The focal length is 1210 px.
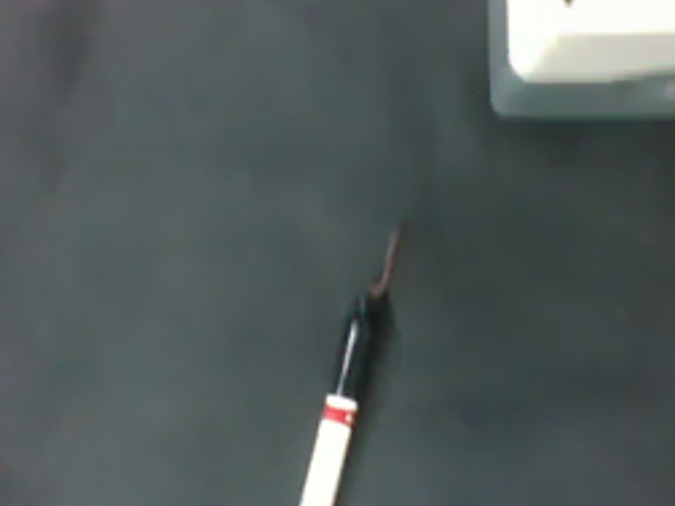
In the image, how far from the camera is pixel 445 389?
32.0 cm

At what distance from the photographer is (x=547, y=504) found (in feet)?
1.038

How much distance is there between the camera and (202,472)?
12.51 inches

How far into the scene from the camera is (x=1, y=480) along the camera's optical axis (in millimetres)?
318

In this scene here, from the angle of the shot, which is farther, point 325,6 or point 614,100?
point 325,6

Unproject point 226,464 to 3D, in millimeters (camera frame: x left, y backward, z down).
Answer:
(29, -318, 56)

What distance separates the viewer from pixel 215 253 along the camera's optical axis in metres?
0.326

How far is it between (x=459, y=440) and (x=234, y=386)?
0.061 meters

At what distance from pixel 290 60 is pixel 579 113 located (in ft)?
0.262

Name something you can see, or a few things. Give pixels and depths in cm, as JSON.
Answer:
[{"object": "brush", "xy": [336, 443], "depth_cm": 31.4}]

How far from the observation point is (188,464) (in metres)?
0.318

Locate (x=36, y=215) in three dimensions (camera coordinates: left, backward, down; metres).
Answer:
(0.081, -0.327, -0.010)

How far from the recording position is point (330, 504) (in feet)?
1.027

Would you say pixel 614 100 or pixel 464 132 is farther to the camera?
pixel 464 132

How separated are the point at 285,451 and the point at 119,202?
8.1cm

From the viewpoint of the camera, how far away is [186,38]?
33.4 centimetres

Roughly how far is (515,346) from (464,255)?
0.028 meters
